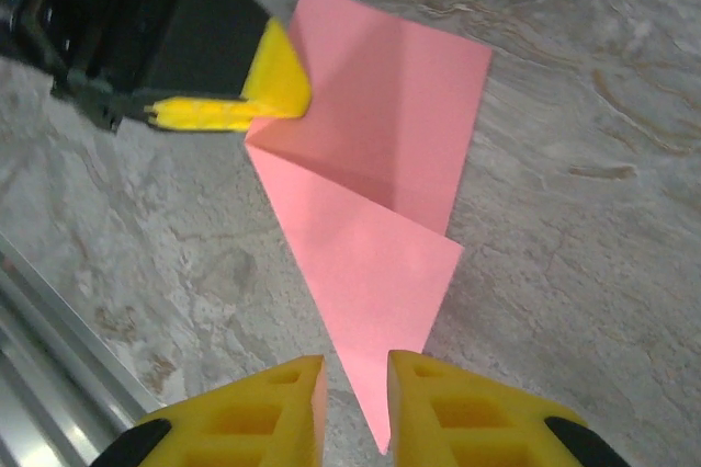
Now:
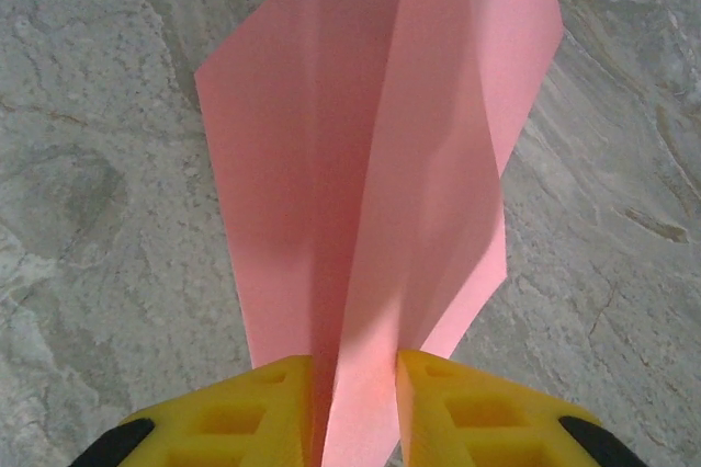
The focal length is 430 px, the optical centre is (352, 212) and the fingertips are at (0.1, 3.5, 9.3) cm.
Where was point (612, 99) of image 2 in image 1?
[548, 84]
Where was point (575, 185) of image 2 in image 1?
[520, 166]
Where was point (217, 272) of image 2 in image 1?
[302, 292]
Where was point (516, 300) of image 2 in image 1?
[482, 263]
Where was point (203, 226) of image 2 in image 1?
[292, 270]
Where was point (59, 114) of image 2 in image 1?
[222, 235]
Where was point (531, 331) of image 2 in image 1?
[496, 281]
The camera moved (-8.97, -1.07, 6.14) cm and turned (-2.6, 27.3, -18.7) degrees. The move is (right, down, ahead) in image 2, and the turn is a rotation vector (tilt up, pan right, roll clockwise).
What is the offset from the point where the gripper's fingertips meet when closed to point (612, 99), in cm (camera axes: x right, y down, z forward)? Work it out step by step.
Same point in image 1: (548, 84)
Lens distortion: small
With the camera's turn undone = (548, 84) rotated by (2.6, -27.3, 18.7) degrees = (365, 109)
Shift in x = 365 − 612 = -247 px
Pixels from centre = 365 − 352 = 13 px
Depth = (focal length × move right − pixels from centre × move ahead) / shift = (430 × (-8.97) − 13 × 6.14) / (-247) = (-3857.1 − 79.82) / (-247) = -3936.92 / (-247) = 15.9 cm
Right of the camera ≈ 9.7 cm
Down from the camera ≈ -4.3 cm
From the fingertips = (right, down, depth) − fingertips = (9.7, -4.3, 15.9) − (0.1, 3.5, 9.3) = (9.6, -7.8, 6.6) cm
Between the fingers? no
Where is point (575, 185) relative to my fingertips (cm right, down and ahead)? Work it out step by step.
Same point in image 1: (520, 166)
Lens distortion: small
With the camera's turn undone = (520, 166) rotated by (2.6, -27.3, 18.7) degrees = (319, 170)
Shift in x = 319 − 575 = -256 px
Pixels from centre = 319 − 352 = -33 px
Depth = (focal length × move right − pixels from centre × move ahead) / shift = (430 × (-8.97) − (-33) × 6.14) / (-256) = (-3857.1 − (-202.62)) / (-256) = -3654.48 / (-256) = 14.3 cm
Right of the camera = (x − centre x) × depth / focal length = (575 − 352) × 14.3 / 430 = 7.4 cm
Down from the camera = (y − centre y) × depth / focal length = (185 − 212) × 14.3 / 430 = -0.9 cm
From the fingertips = (right, down, depth) − fingertips = (7.4, -0.9, 14.3) − (0.1, 3.5, 9.3) = (7.3, -4.4, 5.0) cm
Between the fingers? no
